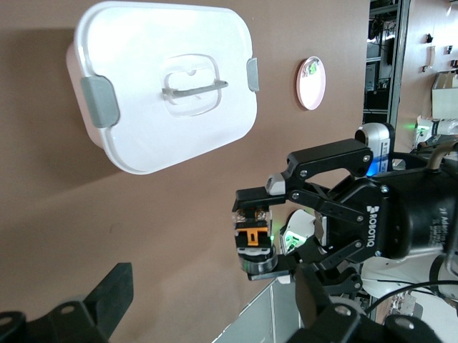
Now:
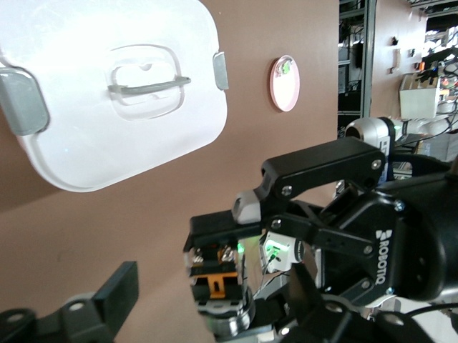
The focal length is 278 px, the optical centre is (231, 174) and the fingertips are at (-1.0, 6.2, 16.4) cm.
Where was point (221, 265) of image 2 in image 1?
[257, 222]
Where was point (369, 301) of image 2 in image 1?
[362, 260]
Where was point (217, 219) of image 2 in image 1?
[255, 191]
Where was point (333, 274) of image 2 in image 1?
[335, 236]
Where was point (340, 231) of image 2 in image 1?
[340, 204]
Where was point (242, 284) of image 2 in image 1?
[270, 236]
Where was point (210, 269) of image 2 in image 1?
[249, 225]
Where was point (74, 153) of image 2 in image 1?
[135, 143]
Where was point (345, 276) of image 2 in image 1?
[344, 239]
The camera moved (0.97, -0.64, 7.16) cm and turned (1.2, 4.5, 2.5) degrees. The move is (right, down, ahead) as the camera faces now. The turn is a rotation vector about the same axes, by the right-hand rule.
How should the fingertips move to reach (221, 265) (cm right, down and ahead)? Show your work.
In image 1: (257, 222)
Lens distortion: small
Corrected for the turn = (257, 222) rotated by (-1.2, -4.5, -2.5) degrees = (237, 227)
Parallax in y = 227 - 265 = -38 px
Pixels from centre = 227 - 174 = 53 px
Depth = (focal length * move down - pixels from centre * move ahead) / parallax = (278 * (-0.64) - 53 * 7.16) / (-38) = (-177.92 - 379.48) / (-38) = -557.4 / (-38) = 14.7 cm
Right of the camera = (x - centre x) * depth / focal length = (221 - 231) * 14.7 / 278 = -0.5 cm
Down from the camera = (y - centre y) * depth / focal length = (265 - 174) * 14.7 / 278 = 4.8 cm
Offset = (right, down, depth) - fingertips = (-0.5, 4.8, 14.7) - (-1.0, 6.2, 16.4) = (0.5, -1.4, -1.7) cm
If I closed now, would that point be between the fingertips? maybe
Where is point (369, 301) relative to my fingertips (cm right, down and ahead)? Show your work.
In image 1: (362, 260)
Lens distortion: small
Corrected for the turn = (362, 260) rotated by (-1.2, -4.5, -2.5) degrees = (341, 258)
Parallax in y = 258 - 301 = -43 px
Pixels from centre = 258 - 174 = 84 px
Depth = (focal length * move down - pixels from centre * move ahead) / parallax = (278 * (-0.64) - 84 * 7.16) / (-43) = (-177.92 - 601.44) / (-43) = -779.36 / (-43) = 18.1 cm
Right of the camera ≈ 9.1 cm
Down from the camera ≈ 8.4 cm
Offset = (right, down, depth) - fingertips = (9.1, 8.4, 18.1) - (-1.0, 6.2, 16.4) = (10.1, 2.2, 1.7) cm
If I closed now, would that point be between the fingertips? no
